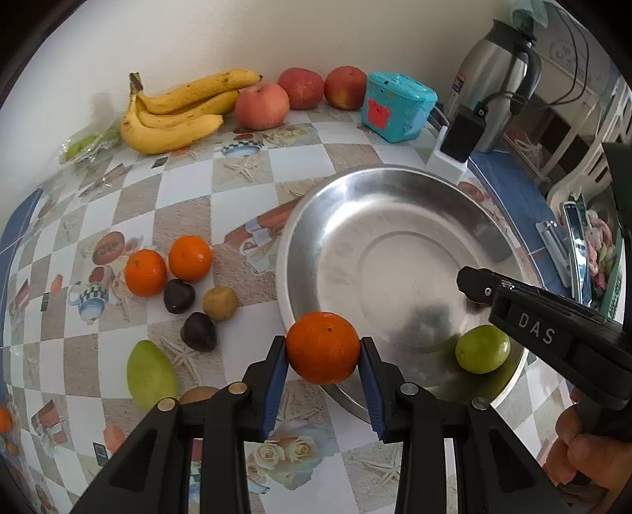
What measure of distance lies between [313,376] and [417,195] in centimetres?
20.6

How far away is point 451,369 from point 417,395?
127 mm

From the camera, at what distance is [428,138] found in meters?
0.310

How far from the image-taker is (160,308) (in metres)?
0.170

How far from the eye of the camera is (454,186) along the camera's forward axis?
214 millimetres

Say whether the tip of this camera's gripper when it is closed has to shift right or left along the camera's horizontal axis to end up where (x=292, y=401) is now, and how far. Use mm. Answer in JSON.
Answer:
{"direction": "left", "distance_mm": 19}

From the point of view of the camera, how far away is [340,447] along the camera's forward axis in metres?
0.140

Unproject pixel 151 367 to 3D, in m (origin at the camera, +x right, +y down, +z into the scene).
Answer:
(-0.110, 0.058, 0.122)

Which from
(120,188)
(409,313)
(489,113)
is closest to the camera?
(409,313)

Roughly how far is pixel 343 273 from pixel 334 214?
0.053m

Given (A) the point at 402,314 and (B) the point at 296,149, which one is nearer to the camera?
(A) the point at 402,314

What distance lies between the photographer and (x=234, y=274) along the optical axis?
188 mm

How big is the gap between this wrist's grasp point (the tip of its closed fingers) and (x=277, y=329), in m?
0.053

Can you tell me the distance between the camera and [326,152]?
0.259 metres

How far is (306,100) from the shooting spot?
286 millimetres

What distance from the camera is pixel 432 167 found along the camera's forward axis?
0.262 metres

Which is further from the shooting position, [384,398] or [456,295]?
[456,295]

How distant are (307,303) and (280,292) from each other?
2.6 cm

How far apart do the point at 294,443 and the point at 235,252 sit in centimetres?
15.7

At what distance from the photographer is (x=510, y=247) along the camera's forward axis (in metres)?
0.190

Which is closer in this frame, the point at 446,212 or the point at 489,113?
the point at 446,212

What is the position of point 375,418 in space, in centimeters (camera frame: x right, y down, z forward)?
(2.0, 4.9, 7.4)

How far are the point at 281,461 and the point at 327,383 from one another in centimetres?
8.6

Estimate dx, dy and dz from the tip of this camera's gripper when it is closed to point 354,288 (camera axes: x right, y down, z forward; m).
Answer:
(0.027, -0.027, 0.061)

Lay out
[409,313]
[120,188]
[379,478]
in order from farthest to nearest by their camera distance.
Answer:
[120,188], [409,313], [379,478]

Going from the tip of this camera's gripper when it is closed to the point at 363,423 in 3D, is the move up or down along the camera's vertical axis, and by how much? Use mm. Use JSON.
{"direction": "down", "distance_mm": 68}

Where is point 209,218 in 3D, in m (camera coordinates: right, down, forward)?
(-0.104, -0.057, 0.207)
